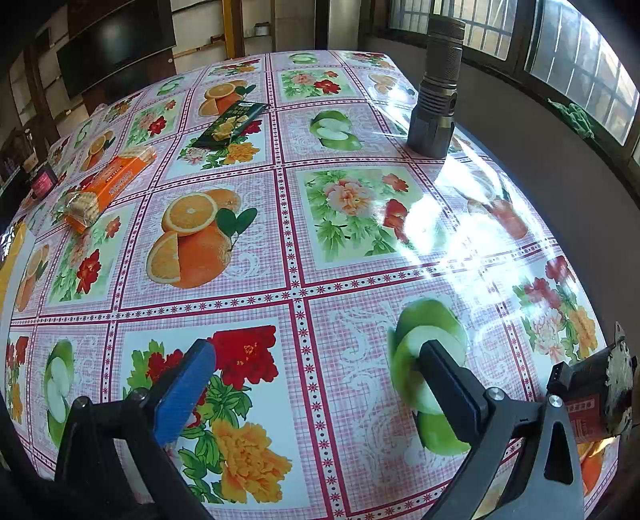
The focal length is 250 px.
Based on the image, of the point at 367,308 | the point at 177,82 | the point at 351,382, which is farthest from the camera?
the point at 177,82

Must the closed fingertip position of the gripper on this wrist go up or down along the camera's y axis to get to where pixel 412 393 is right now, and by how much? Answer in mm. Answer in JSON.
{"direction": "down", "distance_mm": 20}

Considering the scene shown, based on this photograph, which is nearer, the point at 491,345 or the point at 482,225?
the point at 491,345

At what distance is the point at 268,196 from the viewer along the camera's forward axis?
0.558 feet

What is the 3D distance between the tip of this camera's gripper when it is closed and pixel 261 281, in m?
0.044

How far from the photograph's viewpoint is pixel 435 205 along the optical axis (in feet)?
0.555

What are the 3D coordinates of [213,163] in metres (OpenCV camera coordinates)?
(-0.095, -0.098, 0.197)

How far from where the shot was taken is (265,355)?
0.110 m

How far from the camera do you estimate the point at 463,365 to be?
10.4 centimetres

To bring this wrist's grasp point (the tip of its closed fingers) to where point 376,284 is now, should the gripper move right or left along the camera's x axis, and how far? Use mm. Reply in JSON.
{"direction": "right", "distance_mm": 31}

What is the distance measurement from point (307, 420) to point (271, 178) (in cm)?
16.7

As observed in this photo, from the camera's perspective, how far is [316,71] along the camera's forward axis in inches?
10.95

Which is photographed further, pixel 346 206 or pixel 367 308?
pixel 346 206

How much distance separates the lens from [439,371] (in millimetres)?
83

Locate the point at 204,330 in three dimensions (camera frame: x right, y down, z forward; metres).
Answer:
(-0.059, 0.031, 0.116)

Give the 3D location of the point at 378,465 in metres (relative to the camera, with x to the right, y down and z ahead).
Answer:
(0.027, 0.085, 0.081)

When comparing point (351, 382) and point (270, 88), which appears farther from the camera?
point (270, 88)

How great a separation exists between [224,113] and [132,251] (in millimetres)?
195

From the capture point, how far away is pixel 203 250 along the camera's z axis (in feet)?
0.470

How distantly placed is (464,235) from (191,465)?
0.215 metres

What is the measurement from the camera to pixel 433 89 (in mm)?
156

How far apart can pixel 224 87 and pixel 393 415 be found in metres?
0.406

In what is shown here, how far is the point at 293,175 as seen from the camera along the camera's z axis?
0.185 meters

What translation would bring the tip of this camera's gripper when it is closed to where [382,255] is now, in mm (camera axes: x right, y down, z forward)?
(37, -45, 12)

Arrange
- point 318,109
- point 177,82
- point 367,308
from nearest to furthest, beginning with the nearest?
point 367,308
point 318,109
point 177,82

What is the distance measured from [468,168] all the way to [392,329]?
7.71 inches

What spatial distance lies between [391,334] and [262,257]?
83mm
